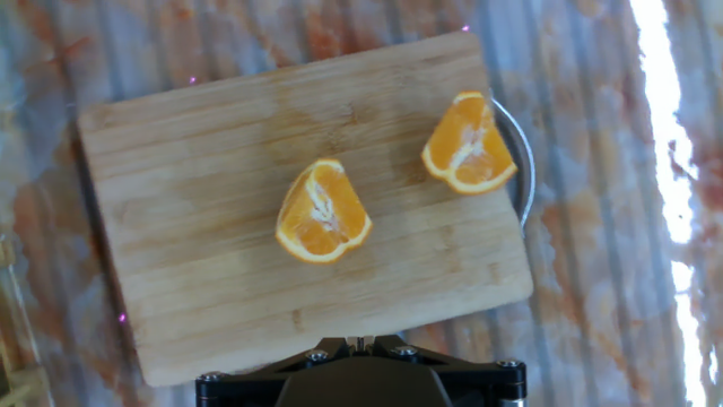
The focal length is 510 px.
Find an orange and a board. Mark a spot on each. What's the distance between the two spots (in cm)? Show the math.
Orange: at (465, 154), depth ≈ 40.2 cm
Board: at (199, 150), depth ≈ 41.9 cm
Offset in the image plane ≈ 21.5 cm
Depth offset = 41.9 - 40.2 = 1.7 cm
Total distance = sqrt(offset in the image plane^2 + depth offset^2) = sqrt(21.5^2 + 1.7^2) = 21.6 cm
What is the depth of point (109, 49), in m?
0.428
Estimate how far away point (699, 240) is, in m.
0.473
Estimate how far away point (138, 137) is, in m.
0.415
